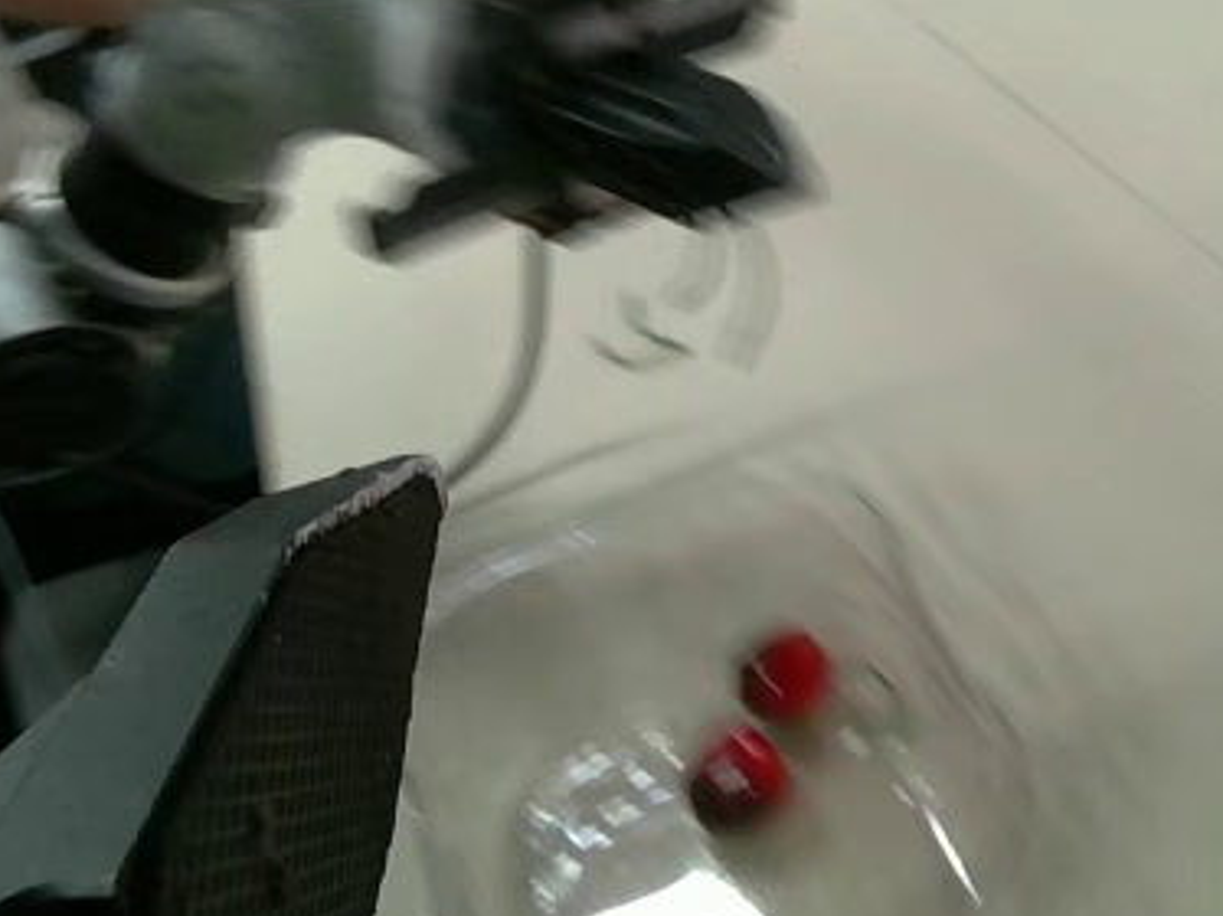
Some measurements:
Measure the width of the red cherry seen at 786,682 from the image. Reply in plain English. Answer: The real width of the red cherry seen at 786,682 is roughly 3 centimeters.
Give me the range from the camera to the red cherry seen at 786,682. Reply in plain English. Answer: Seen from the camera, the red cherry seen at 786,682 lies at a depth of 39 centimeters.
